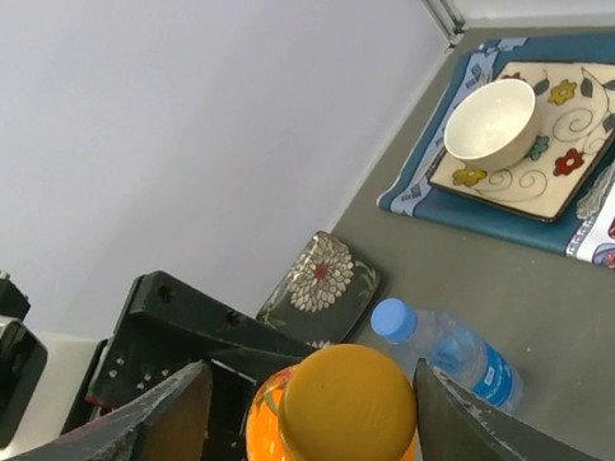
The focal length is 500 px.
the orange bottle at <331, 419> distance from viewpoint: 140 millimeters
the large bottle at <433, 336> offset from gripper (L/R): 94 millimeters to the right
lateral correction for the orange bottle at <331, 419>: 6 millimeters to the right
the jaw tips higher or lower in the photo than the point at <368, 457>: higher
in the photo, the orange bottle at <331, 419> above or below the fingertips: below
